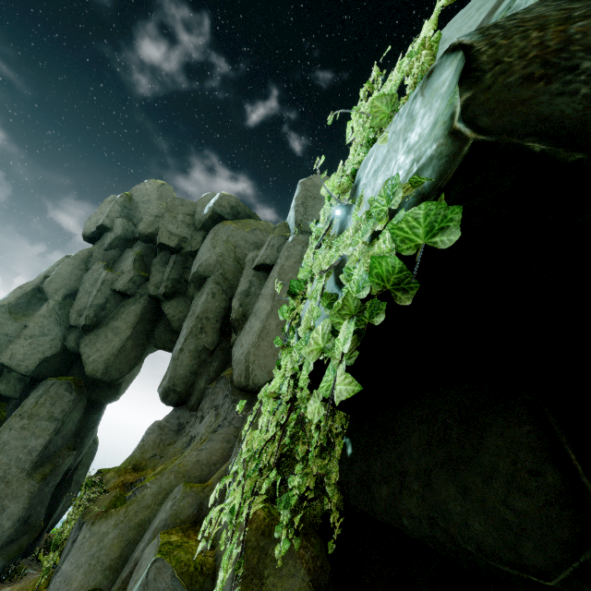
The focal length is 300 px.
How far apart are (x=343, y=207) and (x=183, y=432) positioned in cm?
970

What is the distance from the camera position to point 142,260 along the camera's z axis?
1527 centimetres

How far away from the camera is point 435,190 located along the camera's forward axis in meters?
1.12

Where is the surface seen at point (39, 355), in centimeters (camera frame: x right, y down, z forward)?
(-1131, 263, 1304)

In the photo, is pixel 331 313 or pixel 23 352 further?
pixel 23 352

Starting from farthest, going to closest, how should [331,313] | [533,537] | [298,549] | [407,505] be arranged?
[298,549]
[407,505]
[533,537]
[331,313]

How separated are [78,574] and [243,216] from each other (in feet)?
41.5

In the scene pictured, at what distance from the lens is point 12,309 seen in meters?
13.8

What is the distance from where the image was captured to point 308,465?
4504 mm

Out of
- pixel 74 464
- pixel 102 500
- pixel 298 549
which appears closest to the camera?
pixel 298 549

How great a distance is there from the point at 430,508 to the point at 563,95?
238 centimetres

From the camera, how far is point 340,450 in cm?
527

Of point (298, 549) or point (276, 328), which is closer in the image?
point (298, 549)

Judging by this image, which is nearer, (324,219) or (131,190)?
(324,219)

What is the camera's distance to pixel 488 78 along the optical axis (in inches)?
36.5

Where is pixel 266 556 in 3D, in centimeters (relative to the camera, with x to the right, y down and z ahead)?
(-40, 363, 411)

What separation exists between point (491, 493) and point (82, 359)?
51.2 ft

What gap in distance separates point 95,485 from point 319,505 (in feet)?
22.7

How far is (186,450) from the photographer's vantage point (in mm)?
8445

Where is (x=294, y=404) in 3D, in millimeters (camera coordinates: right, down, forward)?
(-14, 1108, 2992)

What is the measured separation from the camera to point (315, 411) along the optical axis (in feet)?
2.92

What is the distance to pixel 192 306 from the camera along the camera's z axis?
11758 mm

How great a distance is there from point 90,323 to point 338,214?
591 inches
